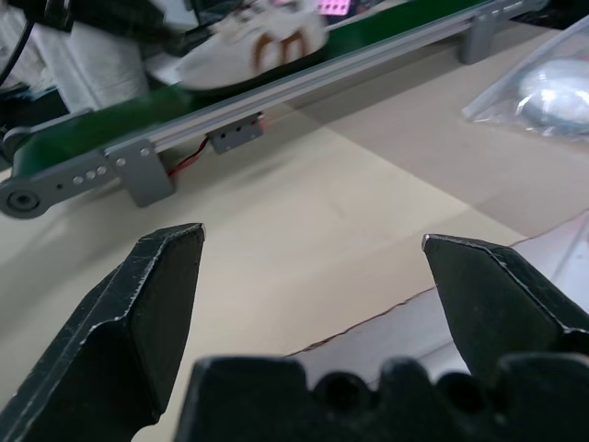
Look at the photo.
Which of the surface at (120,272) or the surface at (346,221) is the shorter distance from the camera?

I'd say the surface at (120,272).

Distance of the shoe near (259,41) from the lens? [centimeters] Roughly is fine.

I'd estimate 34cm.

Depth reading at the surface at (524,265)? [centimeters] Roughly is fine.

About 7cm.

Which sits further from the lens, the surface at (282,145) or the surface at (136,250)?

I think the surface at (282,145).

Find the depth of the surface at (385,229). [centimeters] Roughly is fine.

Around 29cm.

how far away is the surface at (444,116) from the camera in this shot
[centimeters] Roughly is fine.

That's 39cm.

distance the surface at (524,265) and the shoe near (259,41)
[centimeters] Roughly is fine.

Estimated: 33cm.

